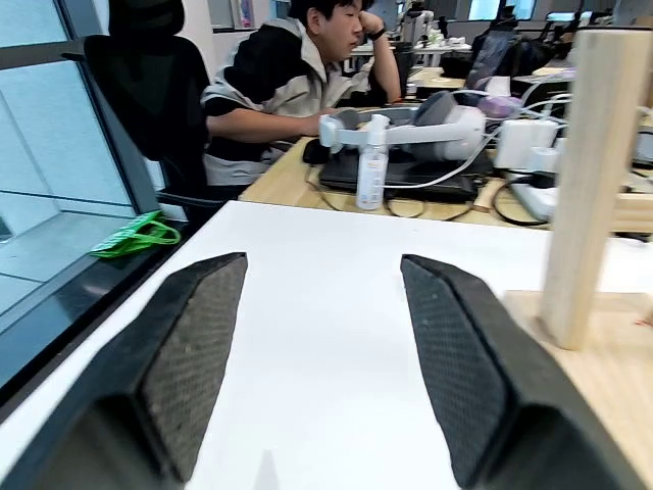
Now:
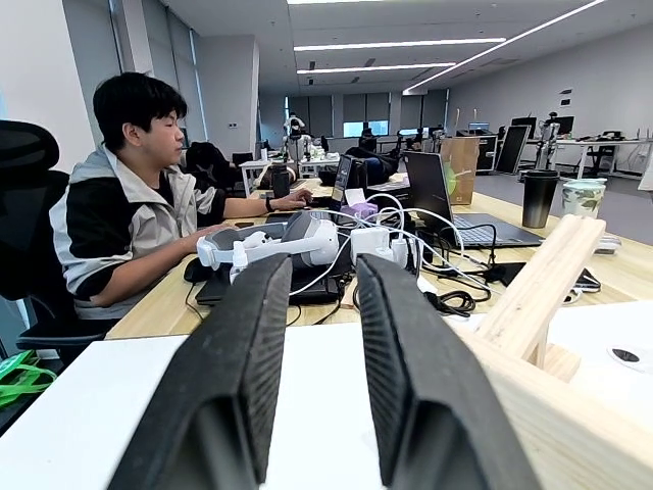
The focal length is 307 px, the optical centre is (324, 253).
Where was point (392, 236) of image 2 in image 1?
[559, 133]
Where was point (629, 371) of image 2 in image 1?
out of view
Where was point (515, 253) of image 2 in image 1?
out of view
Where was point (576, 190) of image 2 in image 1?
out of view
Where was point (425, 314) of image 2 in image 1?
on the gripper
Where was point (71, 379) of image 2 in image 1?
[218, 227]
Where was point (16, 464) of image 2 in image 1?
hidden
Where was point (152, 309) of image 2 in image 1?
[276, 182]
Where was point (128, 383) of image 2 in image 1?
[267, 239]
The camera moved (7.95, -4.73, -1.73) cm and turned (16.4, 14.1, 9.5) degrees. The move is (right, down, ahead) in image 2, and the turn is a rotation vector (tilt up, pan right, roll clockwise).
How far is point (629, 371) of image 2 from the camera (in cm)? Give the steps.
Same point in image 1: out of view, so can't triangulate
Depth ≈ 37.0 cm
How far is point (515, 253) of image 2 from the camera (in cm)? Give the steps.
Same point in image 1: out of view, so can't triangulate
Depth ≈ 75.9 cm
